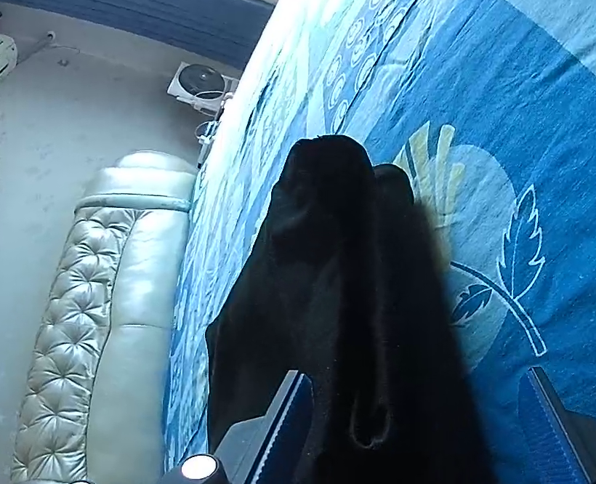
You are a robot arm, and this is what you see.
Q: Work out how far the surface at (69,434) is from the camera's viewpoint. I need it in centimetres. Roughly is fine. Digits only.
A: 122
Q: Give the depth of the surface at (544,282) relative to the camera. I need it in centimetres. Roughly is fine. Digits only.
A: 12
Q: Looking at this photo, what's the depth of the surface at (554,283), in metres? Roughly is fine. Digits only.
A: 0.12
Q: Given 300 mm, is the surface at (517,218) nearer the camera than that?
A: yep
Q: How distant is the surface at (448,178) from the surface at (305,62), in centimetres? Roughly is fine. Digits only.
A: 47
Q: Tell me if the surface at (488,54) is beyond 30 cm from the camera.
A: nope
